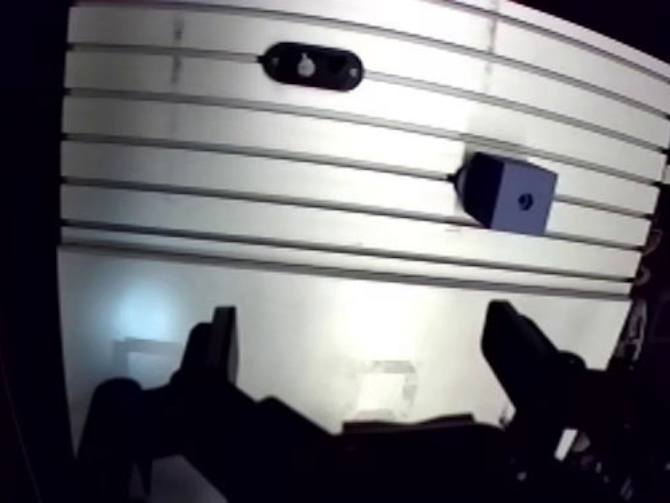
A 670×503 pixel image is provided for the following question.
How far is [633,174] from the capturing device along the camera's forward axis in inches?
25.01

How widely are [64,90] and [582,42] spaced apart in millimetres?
617

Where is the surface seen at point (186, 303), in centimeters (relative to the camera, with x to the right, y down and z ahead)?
(-16.9, 5.9, 56.7)

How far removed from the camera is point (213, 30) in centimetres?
48.5

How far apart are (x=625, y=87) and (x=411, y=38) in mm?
313

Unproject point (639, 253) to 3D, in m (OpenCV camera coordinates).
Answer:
(0.465, 0.002, 0.679)

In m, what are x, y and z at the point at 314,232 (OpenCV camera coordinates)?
(-0.023, -0.022, 0.580)

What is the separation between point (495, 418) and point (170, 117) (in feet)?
1.997

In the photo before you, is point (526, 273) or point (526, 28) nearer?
point (526, 28)

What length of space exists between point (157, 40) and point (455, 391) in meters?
0.580

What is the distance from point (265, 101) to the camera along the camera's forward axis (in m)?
0.520

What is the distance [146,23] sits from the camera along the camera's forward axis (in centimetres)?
46.9

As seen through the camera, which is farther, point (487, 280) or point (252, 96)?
point (487, 280)

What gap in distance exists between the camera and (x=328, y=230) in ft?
1.911

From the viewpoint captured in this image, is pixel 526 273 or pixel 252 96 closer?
pixel 252 96

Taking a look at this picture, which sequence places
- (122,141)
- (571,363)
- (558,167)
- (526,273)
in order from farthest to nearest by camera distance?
1. (526,273)
2. (558,167)
3. (122,141)
4. (571,363)

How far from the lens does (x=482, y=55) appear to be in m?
0.548

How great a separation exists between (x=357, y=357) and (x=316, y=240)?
6.43 inches

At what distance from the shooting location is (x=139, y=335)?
0.570m

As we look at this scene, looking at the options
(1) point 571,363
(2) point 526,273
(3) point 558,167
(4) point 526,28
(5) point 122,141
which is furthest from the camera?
(2) point 526,273

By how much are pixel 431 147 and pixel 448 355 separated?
272mm

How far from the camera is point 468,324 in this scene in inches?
25.58

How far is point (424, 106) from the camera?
0.551 metres
